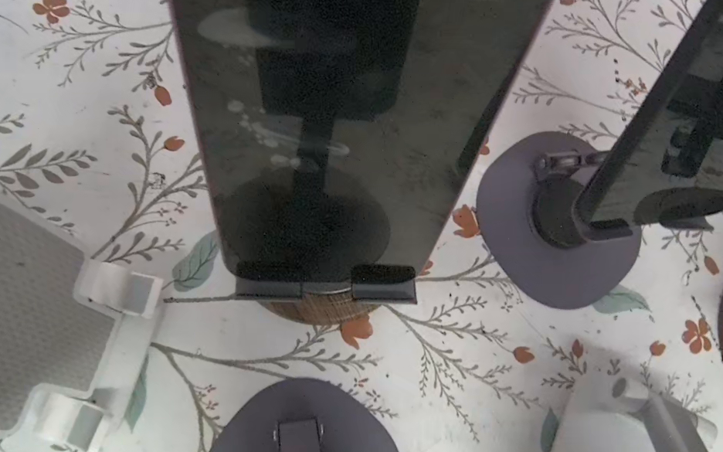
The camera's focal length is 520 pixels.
From the viewpoint of this photo, the point at (56,276) is 6.8 inches away.
Looking through the camera, the point at (541,270) is about 10.0 inches away.
The distance from the camera to the point at (90,402) comes out to 7.7 inches.
Ranking the point at (182,191) and the point at (588,22) by depth, the farther comes out as the point at (588,22).
The distance from the camera to the point at (159,346) is 8.5 inches.
The point at (164,266) has a depth from the camera of 8.9 inches.
The Euclidean distance from the point at (541,270) to the point at (56,276) measures 8.1 inches.
